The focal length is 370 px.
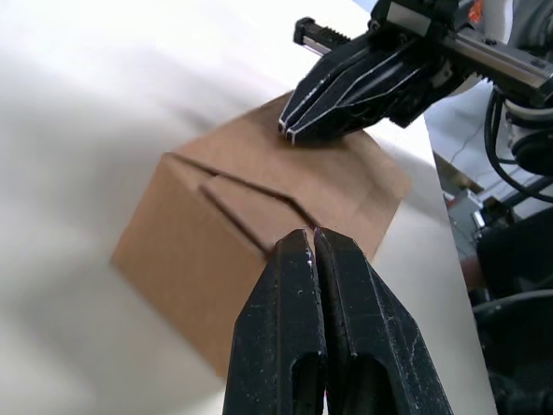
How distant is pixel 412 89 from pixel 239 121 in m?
0.07

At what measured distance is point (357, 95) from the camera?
0.433 feet

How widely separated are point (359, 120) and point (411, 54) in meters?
0.04

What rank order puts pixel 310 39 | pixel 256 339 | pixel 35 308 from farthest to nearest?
pixel 310 39 > pixel 35 308 > pixel 256 339

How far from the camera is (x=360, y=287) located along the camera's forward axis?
0.221ft

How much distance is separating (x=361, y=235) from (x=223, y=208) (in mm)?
53

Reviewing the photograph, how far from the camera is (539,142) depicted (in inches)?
11.21

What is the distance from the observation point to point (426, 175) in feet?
1.30

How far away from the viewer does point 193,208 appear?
0.11m

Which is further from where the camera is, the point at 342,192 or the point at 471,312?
the point at 471,312

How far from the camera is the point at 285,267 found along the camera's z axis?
0.07m

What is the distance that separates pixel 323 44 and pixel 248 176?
0.356 feet

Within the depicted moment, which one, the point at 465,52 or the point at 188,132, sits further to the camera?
the point at 188,132

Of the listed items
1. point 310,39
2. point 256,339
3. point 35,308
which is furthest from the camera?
point 310,39

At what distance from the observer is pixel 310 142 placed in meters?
0.15

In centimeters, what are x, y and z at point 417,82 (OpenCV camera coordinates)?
(5.8, -5.1, 15.1)

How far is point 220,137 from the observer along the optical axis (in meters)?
0.12

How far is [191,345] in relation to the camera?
13.1cm

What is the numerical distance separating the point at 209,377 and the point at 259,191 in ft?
0.23

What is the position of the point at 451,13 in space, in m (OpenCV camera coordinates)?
(0.067, -0.074, 0.140)

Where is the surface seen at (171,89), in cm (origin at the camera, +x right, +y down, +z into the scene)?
(-6.5, -7.3, 22.5)

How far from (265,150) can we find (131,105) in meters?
0.11

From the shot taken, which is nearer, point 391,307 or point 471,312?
point 391,307
